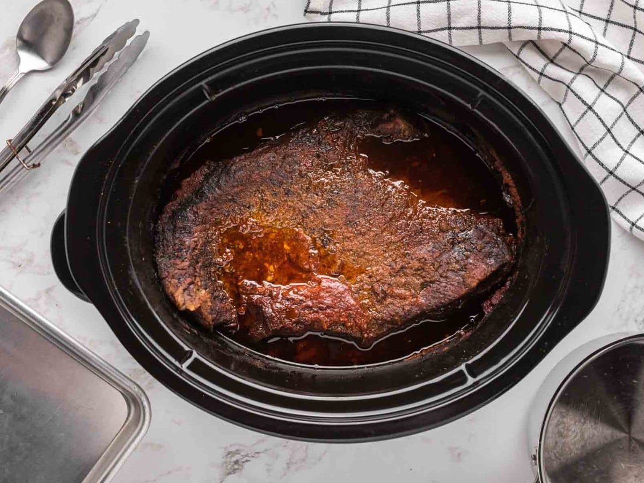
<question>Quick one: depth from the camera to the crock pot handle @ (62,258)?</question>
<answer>about 0.645 meters</answer>
